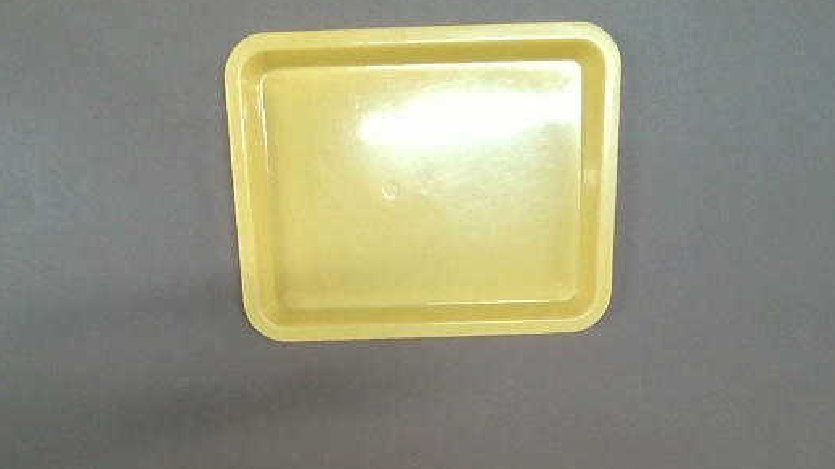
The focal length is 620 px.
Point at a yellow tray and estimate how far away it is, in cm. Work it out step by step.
Pixel: (424, 171)
Edges: (235, 188), (615, 175)
Apparent size = sqrt((615 - 235)^2 + (188 - 175)^2) = 380 px
Actual size: about 33.0 cm
Depth = focal length * actual size / apparent size = 620 * 33.0 / 380 = 53.8 cm
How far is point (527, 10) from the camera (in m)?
0.529
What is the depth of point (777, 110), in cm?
54.4
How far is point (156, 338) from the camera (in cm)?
60.1
